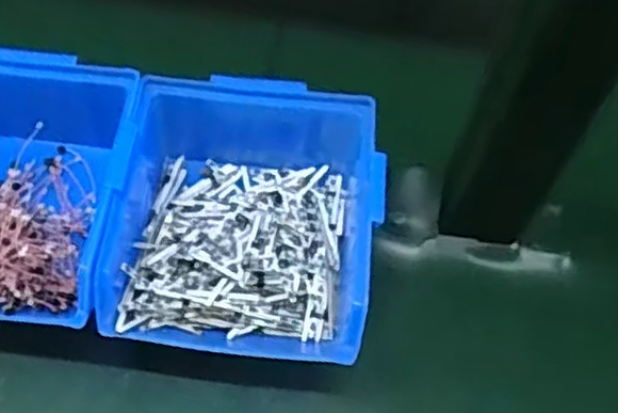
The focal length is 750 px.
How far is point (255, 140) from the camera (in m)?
0.348
